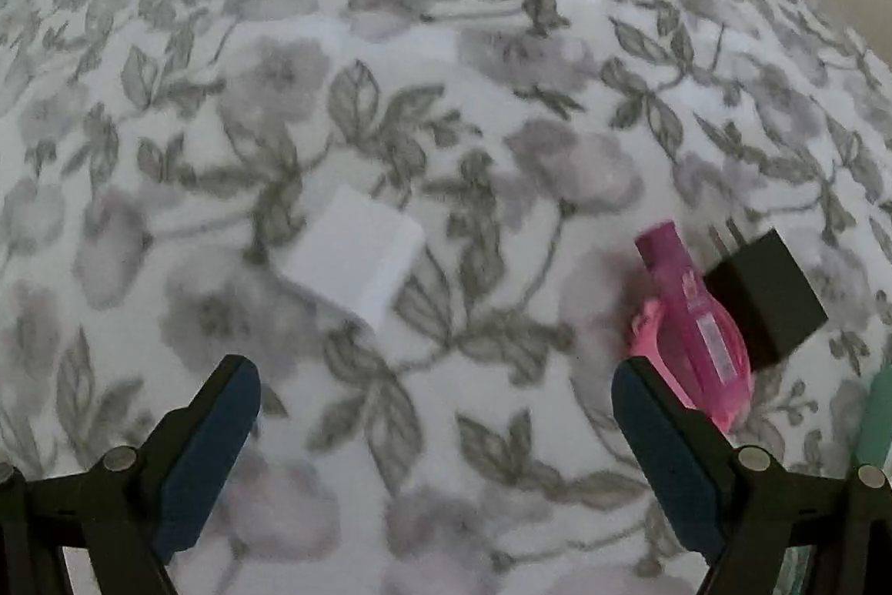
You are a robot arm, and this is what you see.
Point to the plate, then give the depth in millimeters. plate not found
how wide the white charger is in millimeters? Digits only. 42
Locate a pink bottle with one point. [697, 327]
